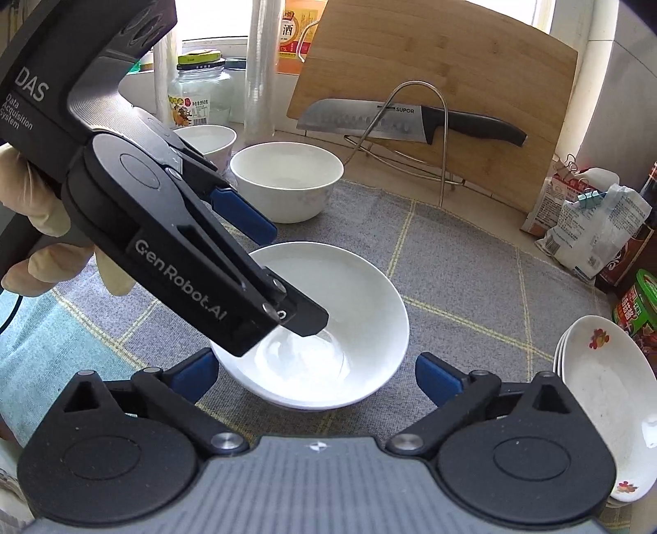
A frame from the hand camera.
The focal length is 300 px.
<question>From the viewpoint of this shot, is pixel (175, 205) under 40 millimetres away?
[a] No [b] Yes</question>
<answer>a</answer>
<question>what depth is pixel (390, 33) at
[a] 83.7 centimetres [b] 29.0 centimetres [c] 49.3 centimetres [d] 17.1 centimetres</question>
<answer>b</answer>
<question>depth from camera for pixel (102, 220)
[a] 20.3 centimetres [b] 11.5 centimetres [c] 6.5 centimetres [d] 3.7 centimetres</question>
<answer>c</answer>
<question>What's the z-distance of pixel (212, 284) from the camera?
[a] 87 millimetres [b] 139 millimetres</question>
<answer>a</answer>
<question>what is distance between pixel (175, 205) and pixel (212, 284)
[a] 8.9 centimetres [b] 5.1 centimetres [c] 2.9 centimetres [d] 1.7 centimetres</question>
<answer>c</answer>
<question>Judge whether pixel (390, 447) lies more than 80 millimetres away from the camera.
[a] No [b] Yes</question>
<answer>a</answer>
